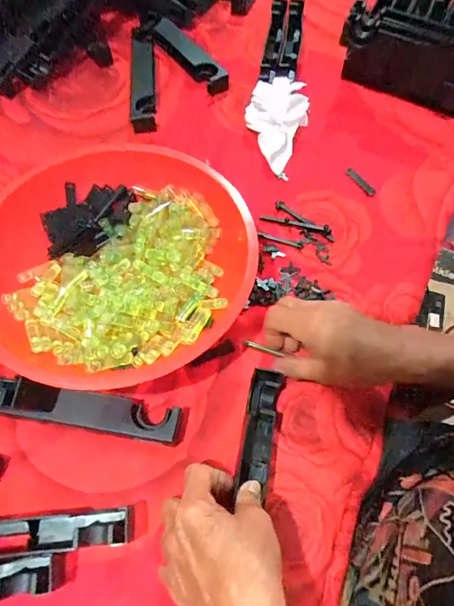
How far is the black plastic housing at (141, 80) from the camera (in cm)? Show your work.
Edge pixels: (140, 28), (140, 132)
True size ≈ 14.2 cm
Size in the image = 132 - 28 = 104 px
Focal length ≈ 410 px
Depth = focal length * true size / size in the image = 410 * 14.2 / 104 = 56.0 cm
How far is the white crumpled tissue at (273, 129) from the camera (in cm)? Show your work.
Edge pixels: (304, 82), (272, 172)
True size ≈ 11.4 cm
Size in the image = sqrt((304 - 272)^2 + (172 - 82)^2) = 96 px
Depth = focal length * true size / size in the image = 410 * 11.4 / 96 = 48.7 cm
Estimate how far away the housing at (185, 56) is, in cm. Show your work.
Edge pixels: (155, 23), (226, 90)
True size ≈ 13.4 cm
Size in the image = sqrt((226 - 155)^2 + (90 - 23)^2) = 98 px
Depth = focal length * true size / size in the image = 410 * 13.4 / 98 = 56.1 cm
